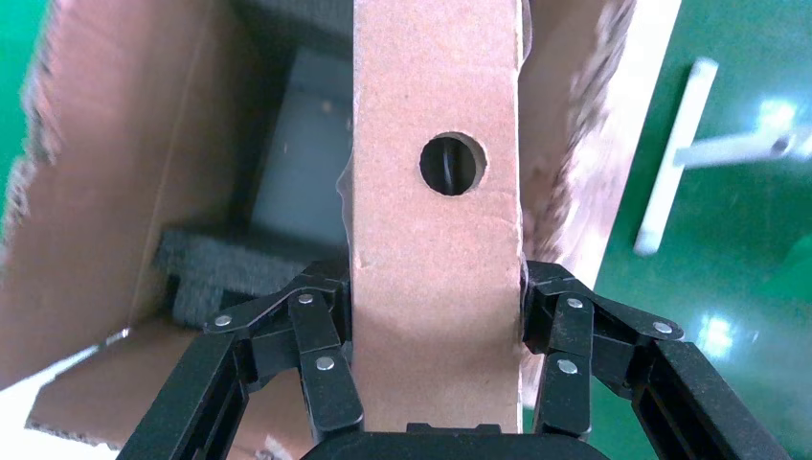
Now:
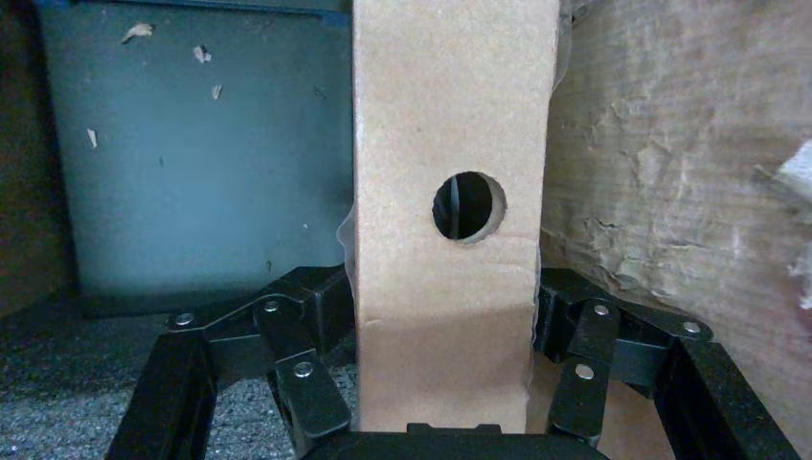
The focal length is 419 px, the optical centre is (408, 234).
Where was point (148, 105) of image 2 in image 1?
[328, 129]
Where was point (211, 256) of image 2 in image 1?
[327, 213]
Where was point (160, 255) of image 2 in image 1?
[303, 204]
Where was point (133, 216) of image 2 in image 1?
[299, 180]
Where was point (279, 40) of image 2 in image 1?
hidden
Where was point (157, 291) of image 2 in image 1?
[294, 223]
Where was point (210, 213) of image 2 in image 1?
[336, 191]
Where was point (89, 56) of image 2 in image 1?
[311, 99]
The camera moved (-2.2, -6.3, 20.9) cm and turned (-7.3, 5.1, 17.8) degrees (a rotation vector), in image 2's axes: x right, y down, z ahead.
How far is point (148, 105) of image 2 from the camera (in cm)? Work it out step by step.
In image 1: (328, 129)
Lens distortion: small
With the camera's turn undone = (328, 129) rotated by (7.3, -5.1, -17.8) degrees = (246, 105)
Disparity in x = 246 − 148 = 98 px
Pixels from centre = 246 − 408 = -162 px
Depth = (focal length × move right − pixels from centre × move ahead) / disparity = (419 × (-2.2) − (-162) × 20.9) / 98 = (-921.8 − (-3385.8)) / 98 = 2464 / 98 = 25.1 cm
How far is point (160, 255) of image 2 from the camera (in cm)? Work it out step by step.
In image 1: (303, 204)
Lens distortion: small
With the camera's turn undone = (303, 204) rotated by (7.3, -5.1, -17.8) degrees = (249, 190)
Disparity in x = 249 − 160 = 89 px
Pixels from centre = 249 − 408 = -159 px
Depth = (focal length × move right − pixels from centre × move ahead) / disparity = (419 × (-2.2) − (-159) × 20.9) / 89 = (-921.8 − (-3323.1)) / 89 = 2401.3 / 89 = 27.0 cm
